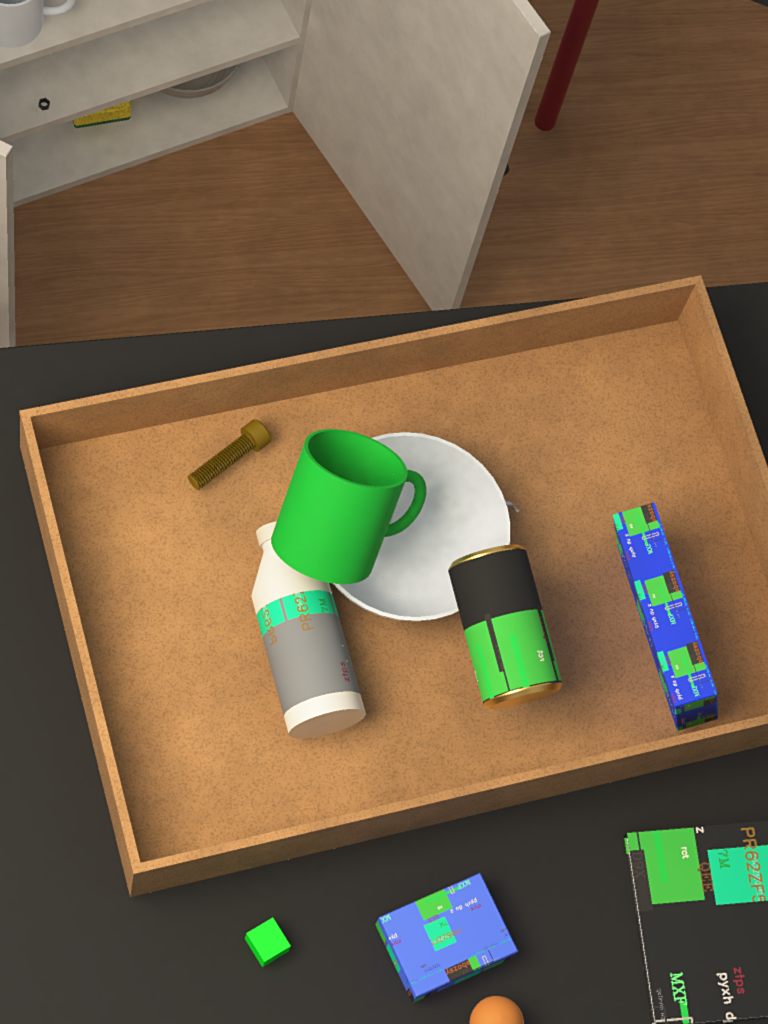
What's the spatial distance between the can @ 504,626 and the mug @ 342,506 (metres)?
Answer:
0.16
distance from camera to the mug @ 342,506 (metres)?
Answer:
2.11
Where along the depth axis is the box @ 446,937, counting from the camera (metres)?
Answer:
2.13
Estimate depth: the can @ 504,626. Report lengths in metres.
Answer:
2.14
